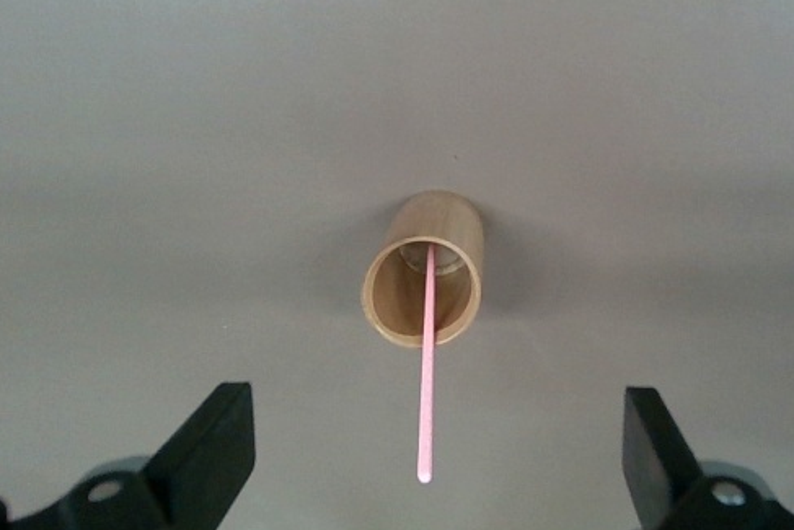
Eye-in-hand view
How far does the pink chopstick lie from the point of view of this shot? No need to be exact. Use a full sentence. Relative to the camera, the pink chopstick sits at a depth of 0.47 m.
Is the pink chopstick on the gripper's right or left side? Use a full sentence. With respect to the fingers, the pink chopstick is located on the left.
